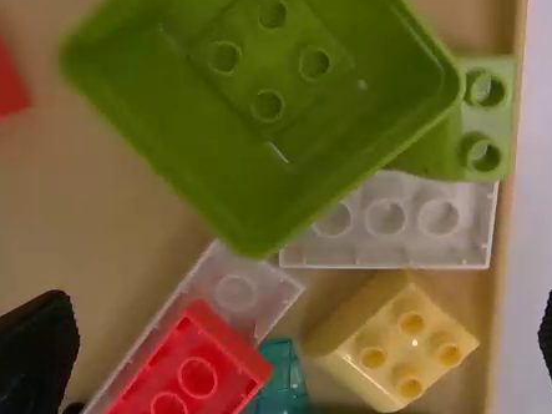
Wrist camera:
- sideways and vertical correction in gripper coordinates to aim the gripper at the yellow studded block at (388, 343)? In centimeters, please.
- Go 2.3 centimeters to the right and 4.5 centimeters down.
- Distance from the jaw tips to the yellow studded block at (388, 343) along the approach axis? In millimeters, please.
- Estimated 33 millimeters.
